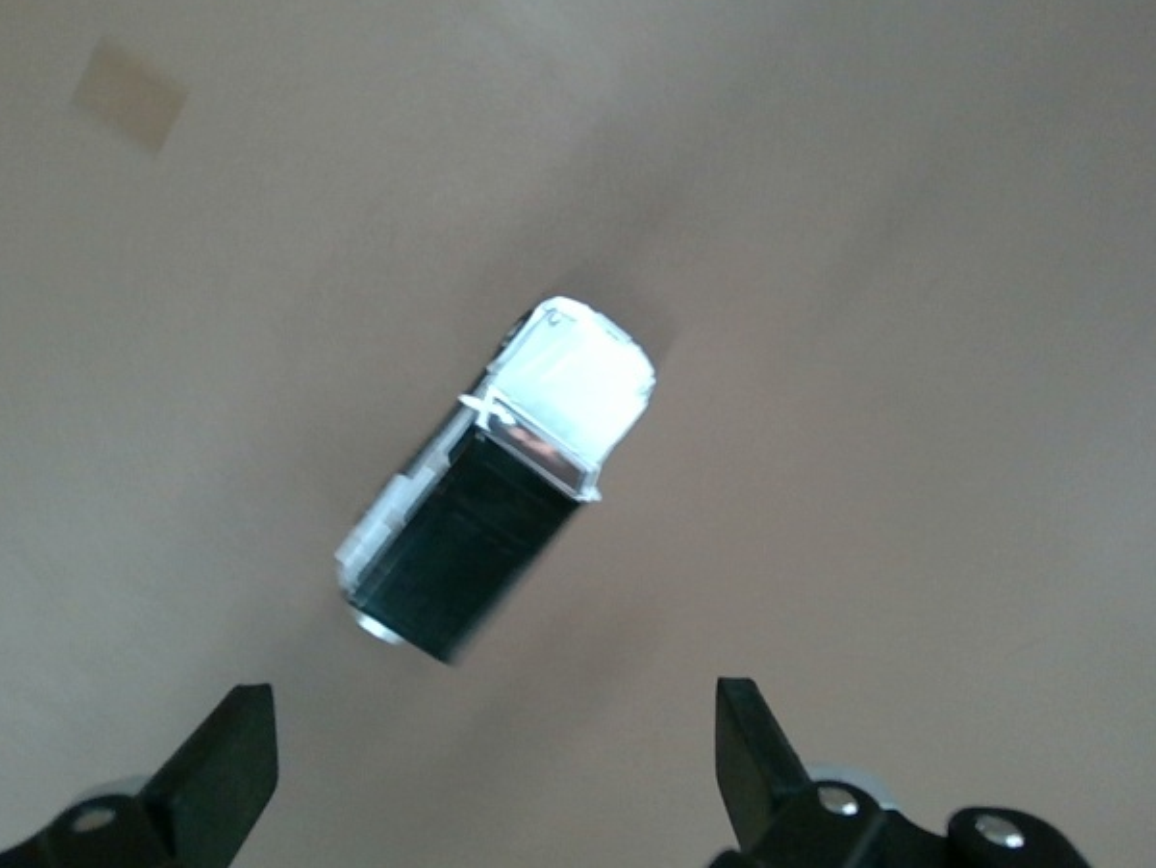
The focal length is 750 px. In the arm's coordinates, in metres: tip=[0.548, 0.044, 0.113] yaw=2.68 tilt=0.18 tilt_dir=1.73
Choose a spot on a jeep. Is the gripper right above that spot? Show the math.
Jeep: at (493, 505)
Where the gripper would land: (487, 548)
Error right in the picture ≈ 0.002 m
Error up in the picture ≈ 0.014 m
Picture right, in the arm's axes = (cos(yaw), sin(yaw)) = (cos(2.68), sin(2.68)) = (-0.895, 0.445)
Picture up, in the arm's axes = (-sin(yaw), cos(yaw)) = (-0.445, -0.895)
Move = error right × picture right + error up × picture up = 0.002 × (-0.895, 0.445) + 0.014 × (-0.445, -0.895) = (-0.008, -0.012) m
Target = tip + move = (0.548, 0.044) + (-0.008, -0.012) = (0.540, 0.032) m
Distance to move = √((-0.008)² + (-0.012)²) = 0.014 m
Lined up (within 0.02 m)? 0.014 < 0.02, so yes
